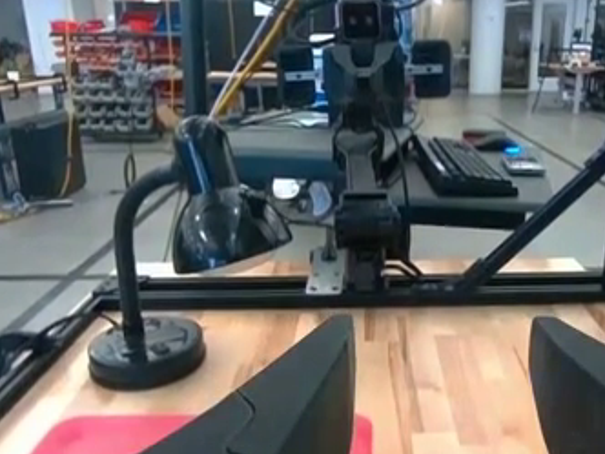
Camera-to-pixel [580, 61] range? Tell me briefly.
The camera sees pixel [580, 61] at a depth of 465 centimetres.

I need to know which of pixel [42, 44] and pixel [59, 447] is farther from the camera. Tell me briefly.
Of pixel [42, 44] and pixel [59, 447], the more remote from the camera is pixel [42, 44].

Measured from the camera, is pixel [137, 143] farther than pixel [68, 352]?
Yep.

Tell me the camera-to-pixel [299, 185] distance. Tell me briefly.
The distance between the lens and pixel [299, 185] is 114 centimetres.

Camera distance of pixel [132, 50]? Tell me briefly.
The camera sees pixel [132, 50] at a depth of 499 centimetres.

